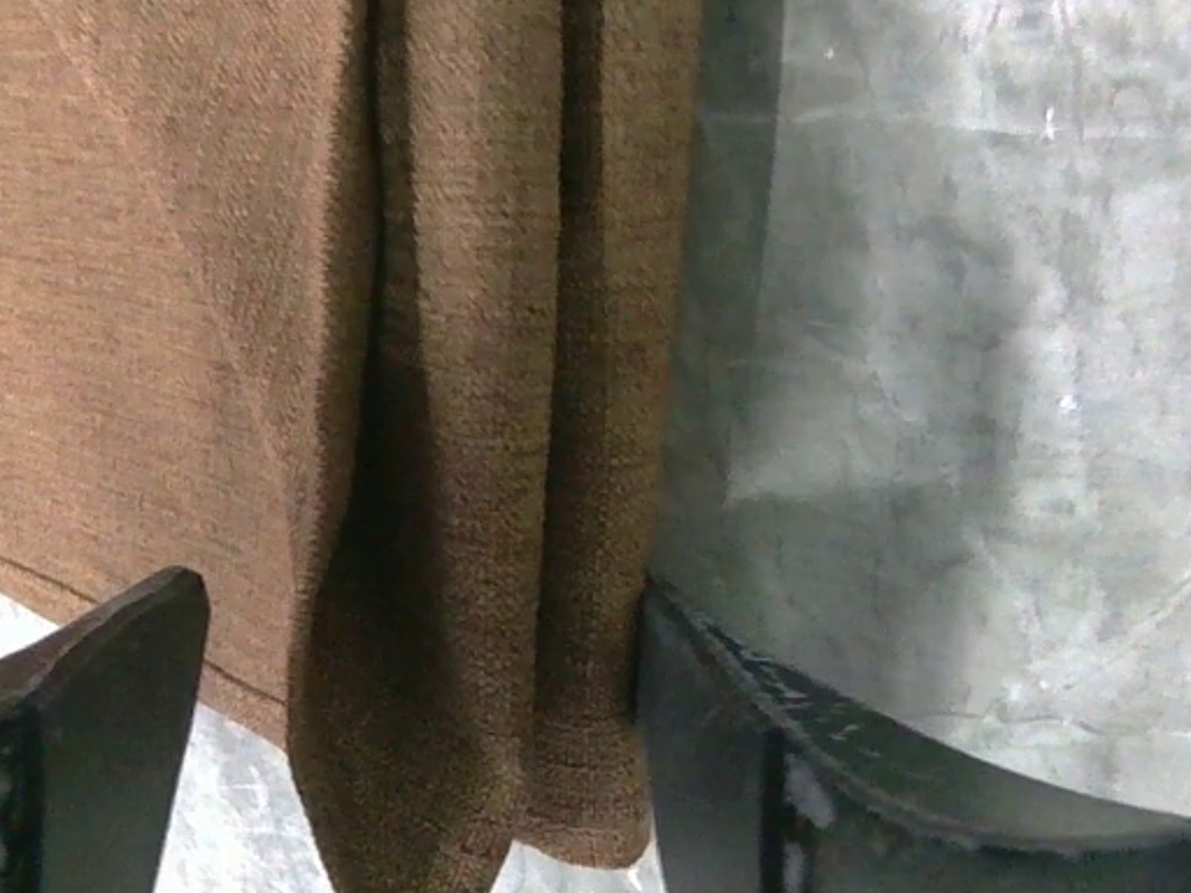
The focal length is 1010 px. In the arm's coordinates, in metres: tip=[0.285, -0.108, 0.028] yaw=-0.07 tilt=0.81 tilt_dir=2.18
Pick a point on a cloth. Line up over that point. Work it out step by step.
Cloth: at (240, 159)
Spot straight below the gripper: (412, 584)
Error right in the picture ≈ -0.036 m
Error up in the picture ≈ 0.061 m
Picture right, in the arm's axes = (cos(yaw), sin(yaw)) = (cos(-0.07), sin(-0.07)) = (0.998, -0.070)
Picture up, in the arm's axes = (-sin(yaw), cos(yaw)) = (0.070, 0.998)
Move = error right × picture right + error up × picture up = -0.036 × (0.998, -0.070) + 0.061 × (0.070, 0.998) = (-0.032, 0.063) m
New position = tip + move = (0.285, -0.108) + (-0.032, 0.063) = (0.253, -0.045) m
Length of the move = √((-0.032)² + 0.063²) = 0.071 m
Lined up to begin with (within 0.02 m)? 0.071 ≥ 0.02, so no
